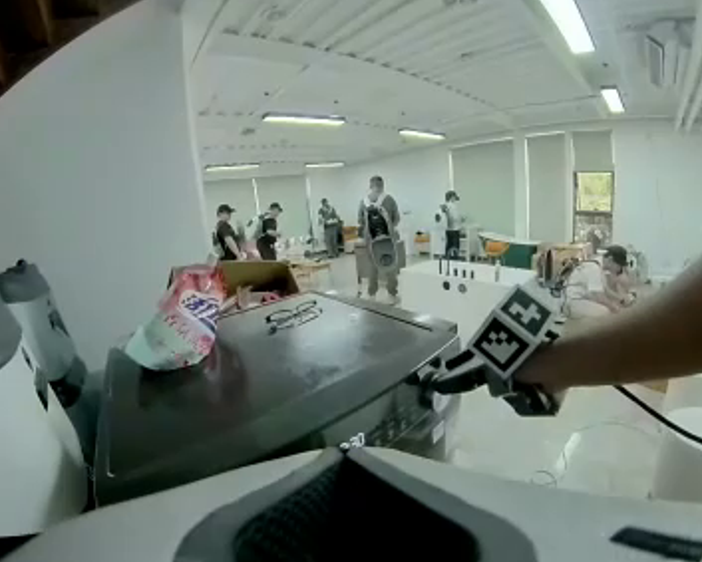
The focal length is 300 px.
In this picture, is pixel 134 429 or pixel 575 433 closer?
pixel 134 429

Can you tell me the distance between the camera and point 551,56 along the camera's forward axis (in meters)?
2.410

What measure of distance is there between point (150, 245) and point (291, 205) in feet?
15.344

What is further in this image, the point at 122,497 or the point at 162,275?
the point at 162,275

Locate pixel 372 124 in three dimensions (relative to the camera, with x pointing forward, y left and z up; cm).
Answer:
(486.5, -38.4, 268.6)

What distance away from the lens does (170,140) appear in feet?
4.589

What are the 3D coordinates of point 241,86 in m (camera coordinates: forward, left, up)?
(2.999, 1.211, 2.232)

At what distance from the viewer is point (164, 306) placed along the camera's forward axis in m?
0.500

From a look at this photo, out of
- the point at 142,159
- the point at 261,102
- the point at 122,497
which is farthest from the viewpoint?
the point at 261,102

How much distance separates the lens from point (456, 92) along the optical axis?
12.076ft

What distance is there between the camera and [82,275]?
1173mm

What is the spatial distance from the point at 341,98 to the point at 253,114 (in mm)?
1253

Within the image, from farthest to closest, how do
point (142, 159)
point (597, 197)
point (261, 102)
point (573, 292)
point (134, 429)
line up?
1. point (597, 197)
2. point (261, 102)
3. point (573, 292)
4. point (142, 159)
5. point (134, 429)

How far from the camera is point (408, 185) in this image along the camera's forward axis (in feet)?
17.720

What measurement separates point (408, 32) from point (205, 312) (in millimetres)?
2981

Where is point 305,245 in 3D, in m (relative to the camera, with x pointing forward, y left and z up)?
(5.892, 0.899, 0.715)

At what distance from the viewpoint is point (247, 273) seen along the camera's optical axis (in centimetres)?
132.8

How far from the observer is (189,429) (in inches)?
13.19

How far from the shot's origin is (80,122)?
105.8cm

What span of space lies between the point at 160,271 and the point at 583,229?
6.002 meters

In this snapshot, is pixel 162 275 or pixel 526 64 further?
pixel 526 64

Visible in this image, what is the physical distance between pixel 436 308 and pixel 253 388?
327.0cm

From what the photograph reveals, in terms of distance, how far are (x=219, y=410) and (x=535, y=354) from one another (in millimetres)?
428
